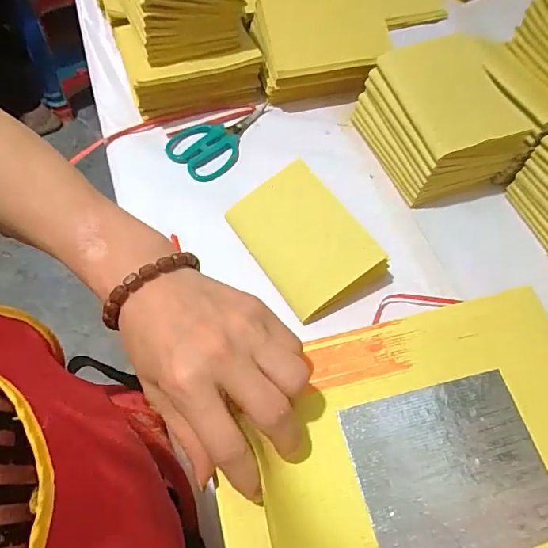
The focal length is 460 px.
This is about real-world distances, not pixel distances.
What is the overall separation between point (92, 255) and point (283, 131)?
426 millimetres

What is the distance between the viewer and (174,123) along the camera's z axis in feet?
2.040

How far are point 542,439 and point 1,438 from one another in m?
0.277

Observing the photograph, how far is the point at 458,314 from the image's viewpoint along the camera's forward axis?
11.60 inches

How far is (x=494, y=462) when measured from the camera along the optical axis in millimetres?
257

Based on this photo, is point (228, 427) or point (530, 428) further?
point (530, 428)

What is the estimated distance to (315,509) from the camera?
23.7 cm

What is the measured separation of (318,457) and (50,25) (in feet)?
5.615

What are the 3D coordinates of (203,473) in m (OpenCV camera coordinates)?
(-0.037, 0.105, 0.240)

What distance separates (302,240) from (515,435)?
0.289m

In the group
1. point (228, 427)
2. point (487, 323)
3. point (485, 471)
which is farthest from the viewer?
point (487, 323)

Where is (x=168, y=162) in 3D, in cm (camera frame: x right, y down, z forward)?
(-13.6, -14.3, 58.8)

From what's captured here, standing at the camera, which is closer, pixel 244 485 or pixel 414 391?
pixel 244 485

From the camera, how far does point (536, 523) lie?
0.801 feet

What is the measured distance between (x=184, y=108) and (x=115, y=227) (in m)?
0.411

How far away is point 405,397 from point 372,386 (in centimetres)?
2.0

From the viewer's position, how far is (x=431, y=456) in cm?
25.6

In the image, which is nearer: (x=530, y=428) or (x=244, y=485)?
(x=244, y=485)

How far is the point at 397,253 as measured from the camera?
563mm

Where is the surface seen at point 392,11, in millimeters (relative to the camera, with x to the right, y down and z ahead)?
(187, -415, 724)

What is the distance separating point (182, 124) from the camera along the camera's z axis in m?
0.615

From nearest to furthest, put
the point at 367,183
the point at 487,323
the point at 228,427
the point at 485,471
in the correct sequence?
the point at 228,427 < the point at 485,471 < the point at 487,323 < the point at 367,183

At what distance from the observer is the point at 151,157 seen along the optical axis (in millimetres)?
595
